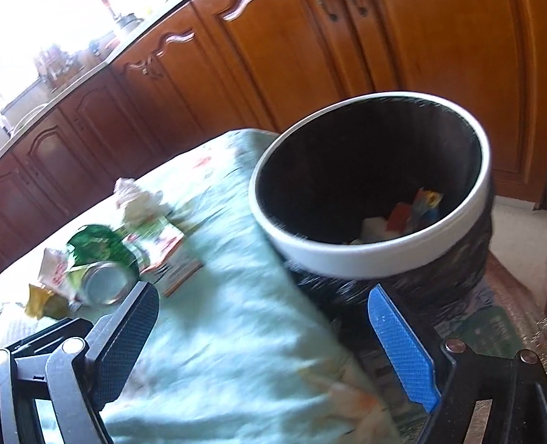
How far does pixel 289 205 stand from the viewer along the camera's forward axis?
26.8cm

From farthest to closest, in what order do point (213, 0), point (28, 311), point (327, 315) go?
1. point (213, 0)
2. point (28, 311)
3. point (327, 315)

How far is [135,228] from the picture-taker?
26.7cm

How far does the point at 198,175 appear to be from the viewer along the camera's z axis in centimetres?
35.0

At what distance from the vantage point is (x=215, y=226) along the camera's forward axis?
0.26 metres

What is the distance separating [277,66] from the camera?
707mm

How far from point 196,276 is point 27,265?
18.69 inches

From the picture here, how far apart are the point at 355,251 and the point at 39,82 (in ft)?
6.54

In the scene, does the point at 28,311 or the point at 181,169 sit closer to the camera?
the point at 28,311

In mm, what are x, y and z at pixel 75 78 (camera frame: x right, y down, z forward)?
(-1190, -852, 1315)

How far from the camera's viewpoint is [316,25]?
1.788 feet

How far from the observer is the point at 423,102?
0.23 metres

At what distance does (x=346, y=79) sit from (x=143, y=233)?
588 mm

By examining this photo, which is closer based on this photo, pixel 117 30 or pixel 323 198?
pixel 323 198

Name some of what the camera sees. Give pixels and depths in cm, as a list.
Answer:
- white-rimmed bin (369,253): 15.5 cm

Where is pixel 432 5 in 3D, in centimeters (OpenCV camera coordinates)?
(29.9, -38.6, 36.8)

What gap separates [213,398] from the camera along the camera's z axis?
0.15m

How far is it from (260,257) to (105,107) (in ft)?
4.85
